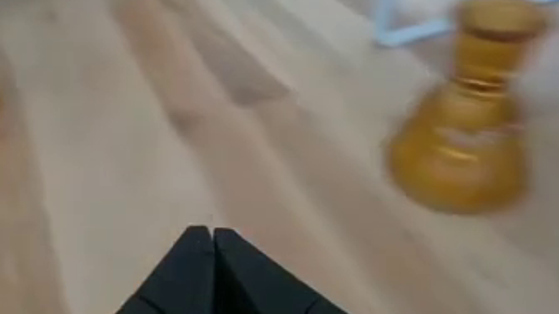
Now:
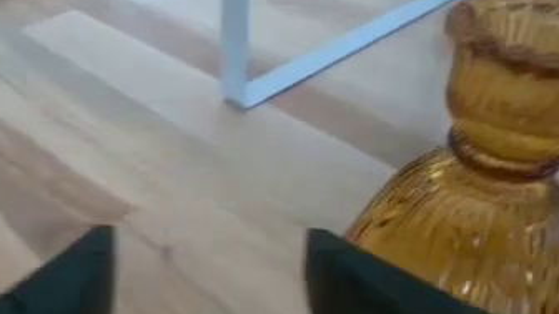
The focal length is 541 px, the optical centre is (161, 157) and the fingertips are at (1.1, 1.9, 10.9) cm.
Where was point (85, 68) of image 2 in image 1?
[283, 5]
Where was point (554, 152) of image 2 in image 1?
[496, 76]
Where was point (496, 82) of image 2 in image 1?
[467, 39]
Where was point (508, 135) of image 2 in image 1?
[472, 66]
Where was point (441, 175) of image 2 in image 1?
[445, 87]
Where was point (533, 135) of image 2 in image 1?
[484, 67]
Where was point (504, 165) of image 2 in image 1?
[474, 82]
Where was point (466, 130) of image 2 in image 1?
[457, 62]
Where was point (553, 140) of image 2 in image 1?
[493, 70]
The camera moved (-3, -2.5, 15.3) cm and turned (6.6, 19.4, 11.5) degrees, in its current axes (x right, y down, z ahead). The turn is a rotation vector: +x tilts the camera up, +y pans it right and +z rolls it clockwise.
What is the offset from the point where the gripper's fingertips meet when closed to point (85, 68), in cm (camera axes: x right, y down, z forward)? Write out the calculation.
In image 1: (283, 5)
Lens distortion: small, but the shift is too small to rely on once the turn is undone
Estimated depth ≈ 29.1 cm
Right of the camera = (x - centre x) * depth / focal length = (85 - 161) * 29.1 / 541 = -4.1 cm
Down from the camera = (y - centre y) * depth / focal length = (68 - 157) * 29.1 / 541 = -4.8 cm
Offset = (right, down, depth) - fingertips = (-4.1, -4.8, 29.1) - (1.1, 1.9, 10.9) = (-5.2, -6.7, 18.2) cm
Would closing now pinch that exact spot? no
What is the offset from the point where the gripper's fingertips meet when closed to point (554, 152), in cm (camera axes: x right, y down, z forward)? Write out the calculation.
In image 1: (496, 76)
Lens distortion: small
Corrected for the turn = (496, 76) rotated by (-6.6, -19.4, -11.5) degrees = (265, 106)
Shift in x = 265 - 554 = -289 px
Pixels from centre = 265 - 161 = 104 px
Depth = (focal length * move right - pixels from centre * move ahead) / shift = (541 * (-3) - 104 * 15.3) / (-289) = (-1623 - 1591.2) / (-289) = -3214.2 / (-289) = 11.1 cm
Right of the camera = (x - centre x) * depth / focal length = (554 - 161) * 11.1 / 541 = 8.1 cm
Down from the camera = (y - centre y) * depth / focal length = (152 - 157) * 11.1 / 541 = -0.1 cm
Offset = (right, down, depth) - fingertips = (8.1, -0.1, 11.1) - (1.1, 1.9, 10.9) = (7.0, -2.0, 0.2) cm
Would closing now pinch that exact spot? no
